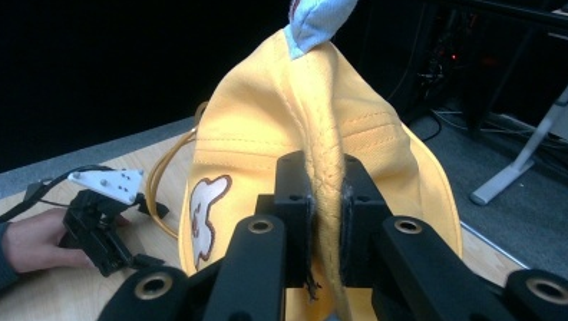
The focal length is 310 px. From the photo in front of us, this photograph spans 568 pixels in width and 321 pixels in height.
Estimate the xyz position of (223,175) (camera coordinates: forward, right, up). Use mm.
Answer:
(136, -27, -7)

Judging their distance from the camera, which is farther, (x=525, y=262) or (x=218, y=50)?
(x=218, y=50)

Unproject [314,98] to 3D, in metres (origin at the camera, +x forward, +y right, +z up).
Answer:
(0.098, 0.010, 0.020)

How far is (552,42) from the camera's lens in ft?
4.923

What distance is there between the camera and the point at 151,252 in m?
0.438

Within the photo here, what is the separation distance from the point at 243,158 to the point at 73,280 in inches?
16.03

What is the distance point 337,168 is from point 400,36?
142.1 cm

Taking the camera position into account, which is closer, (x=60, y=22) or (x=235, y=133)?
(x=235, y=133)

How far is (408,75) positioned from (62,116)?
61.60 inches

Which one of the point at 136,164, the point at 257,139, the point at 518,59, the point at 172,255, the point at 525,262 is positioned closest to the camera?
the point at 257,139

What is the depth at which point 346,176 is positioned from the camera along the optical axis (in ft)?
0.297

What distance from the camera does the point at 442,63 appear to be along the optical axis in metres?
1.784

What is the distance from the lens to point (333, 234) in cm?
8.7

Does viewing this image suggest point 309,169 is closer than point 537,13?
Yes

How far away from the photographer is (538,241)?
1209 millimetres

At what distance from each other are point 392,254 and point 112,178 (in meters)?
0.373

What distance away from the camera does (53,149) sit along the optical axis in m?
1.446

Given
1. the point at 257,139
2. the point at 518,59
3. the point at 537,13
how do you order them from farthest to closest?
the point at 518,59
the point at 537,13
the point at 257,139

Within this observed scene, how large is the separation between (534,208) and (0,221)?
175.4 centimetres

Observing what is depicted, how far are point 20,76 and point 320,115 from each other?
1.568 m

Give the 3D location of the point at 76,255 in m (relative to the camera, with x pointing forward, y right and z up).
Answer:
(0.381, -0.257, -0.118)

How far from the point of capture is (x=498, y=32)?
58.27 inches

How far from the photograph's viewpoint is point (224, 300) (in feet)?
0.170
